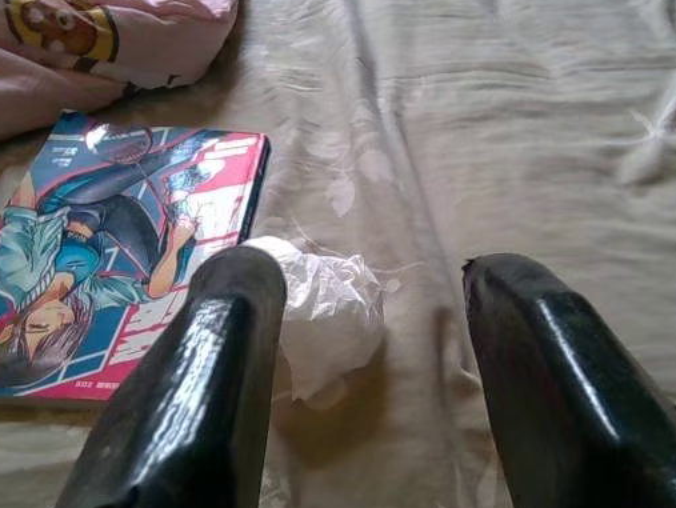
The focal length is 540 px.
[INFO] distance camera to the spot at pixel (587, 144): 0.409 metres
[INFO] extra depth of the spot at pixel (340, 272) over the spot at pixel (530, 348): 0.213 metres
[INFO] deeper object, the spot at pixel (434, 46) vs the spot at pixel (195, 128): The spot at pixel (434, 46)
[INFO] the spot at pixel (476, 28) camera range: 0.517 metres
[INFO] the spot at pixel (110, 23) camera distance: 0.406 metres
